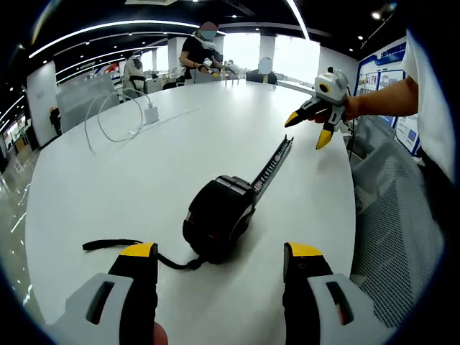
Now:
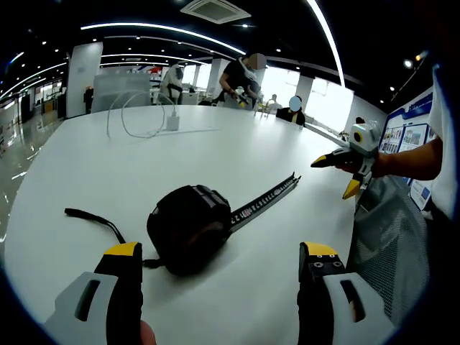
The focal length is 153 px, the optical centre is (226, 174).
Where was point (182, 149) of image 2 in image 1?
[169, 138]
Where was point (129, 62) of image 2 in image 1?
[84, 70]
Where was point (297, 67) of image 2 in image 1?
[257, 29]
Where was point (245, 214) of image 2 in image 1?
[257, 187]
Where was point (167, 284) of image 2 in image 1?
[215, 279]
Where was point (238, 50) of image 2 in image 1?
[192, 25]
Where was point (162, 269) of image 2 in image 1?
[204, 267]
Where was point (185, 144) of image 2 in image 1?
[170, 133]
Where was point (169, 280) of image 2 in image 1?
[215, 274]
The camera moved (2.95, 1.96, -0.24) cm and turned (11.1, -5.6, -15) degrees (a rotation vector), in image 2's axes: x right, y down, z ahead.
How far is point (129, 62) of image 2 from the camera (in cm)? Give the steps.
Same point in image 1: (84, 70)
Lens distortion: too large to triangulate
Depth by eye: about 392.5 cm
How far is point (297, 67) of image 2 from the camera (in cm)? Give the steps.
Same point in image 1: (257, 29)
Lens distortion: too large to triangulate
Depth by eye: about 424.3 cm
